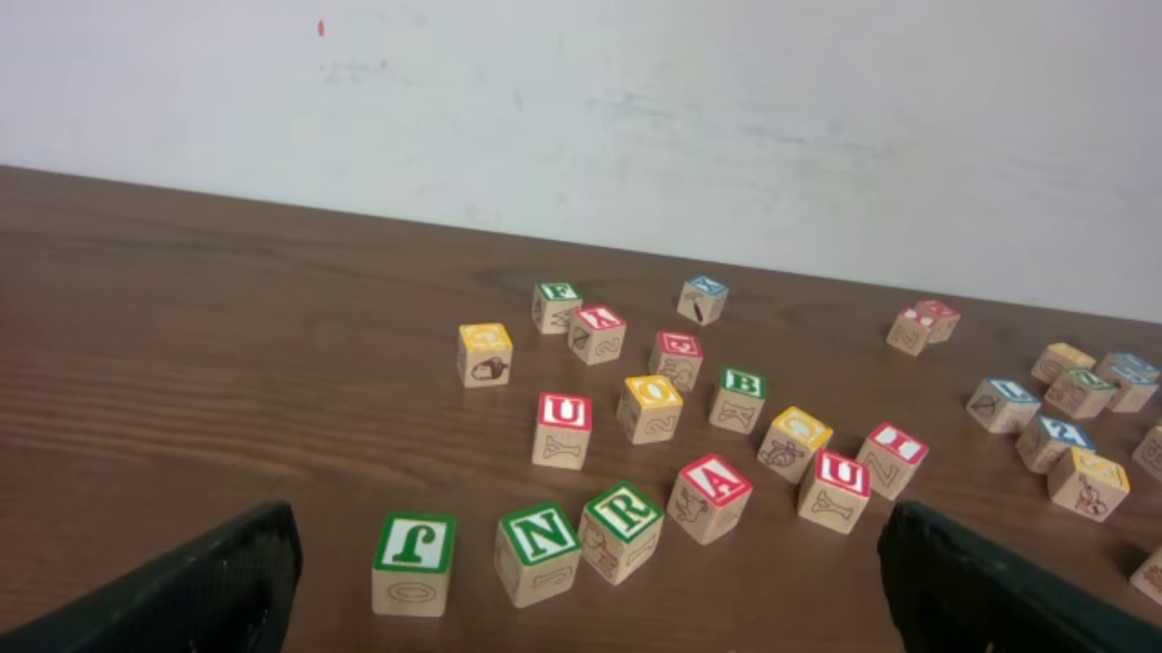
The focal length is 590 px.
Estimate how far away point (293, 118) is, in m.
0.544
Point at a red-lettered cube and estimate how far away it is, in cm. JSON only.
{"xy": [894, 452], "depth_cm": 35.4}
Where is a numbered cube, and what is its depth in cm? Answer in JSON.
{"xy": [712, 488], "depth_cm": 30.4}
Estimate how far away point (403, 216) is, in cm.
59.9
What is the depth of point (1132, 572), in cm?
34.5
